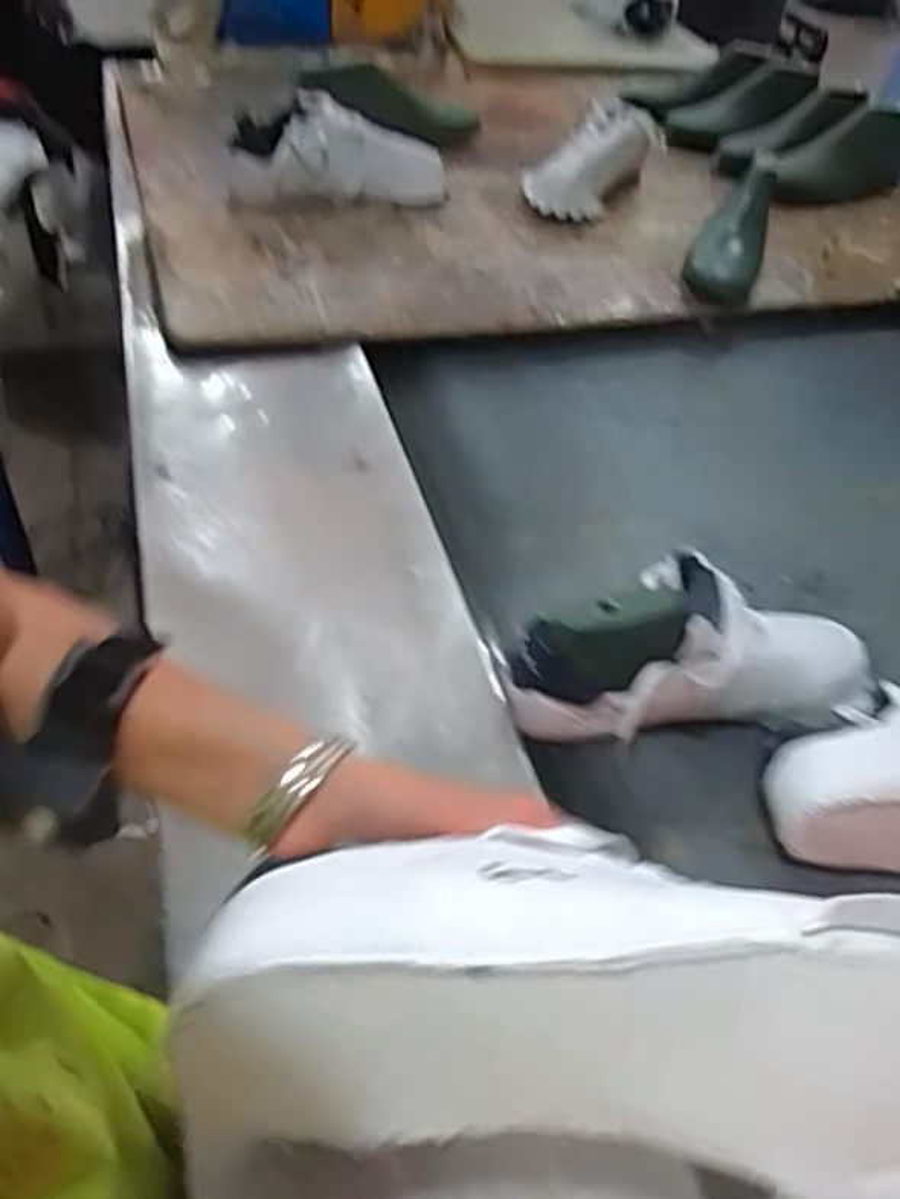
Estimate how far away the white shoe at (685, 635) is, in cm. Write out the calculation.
Edges: (504, 677), (864, 646)
Real size across the line of sight ~ 26.9 cm
Size in the image = sqrt((864 - 504)**2 + (677 - 646)**2) = 361 px
Focal length ~ 910 px
Distance from the camera = focal length * real size / size in the image = 910 * 26.9 / 361 = 67.8 cm
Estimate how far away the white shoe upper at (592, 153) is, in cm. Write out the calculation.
Edges: (541, 216), (648, 112)
Real size across the line of sight ~ 21.3 cm
Size in the image = sqrt((648 - 541)**2 + (216 - 112)**2) = 149 px
Distance from the camera = focal length * real size / size in the image = 910 * 21.3 / 149 = 130.1 cm
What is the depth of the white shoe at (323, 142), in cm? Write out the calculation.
Edges: (226, 153), (441, 157)
Real size across the line of sight ~ 27.6 cm
Size in the image = sqrt((441 - 226)**2 + (157 - 153)**2) = 215 px
Distance from the camera = focal length * real size / size in the image = 910 * 27.6 / 215 = 116.8 cm
